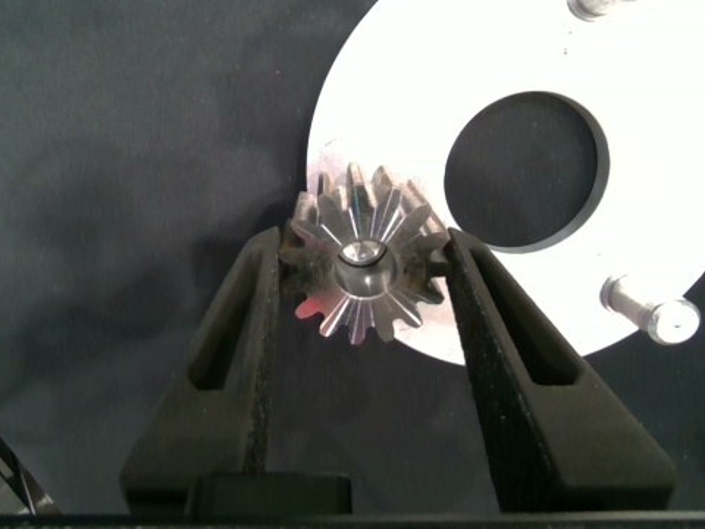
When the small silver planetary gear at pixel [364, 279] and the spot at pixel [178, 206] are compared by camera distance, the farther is the spot at pixel [178, 206].
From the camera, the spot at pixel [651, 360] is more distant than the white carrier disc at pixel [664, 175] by 0.03 m.
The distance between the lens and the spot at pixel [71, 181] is 0.16 m.
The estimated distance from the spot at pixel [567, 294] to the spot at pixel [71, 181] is 0.17 m.
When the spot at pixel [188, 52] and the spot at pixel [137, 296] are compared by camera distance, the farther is the spot at pixel [137, 296].
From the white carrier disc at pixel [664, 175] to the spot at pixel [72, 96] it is 0.19 m.
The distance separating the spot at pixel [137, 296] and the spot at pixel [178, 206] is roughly 0.04 m.
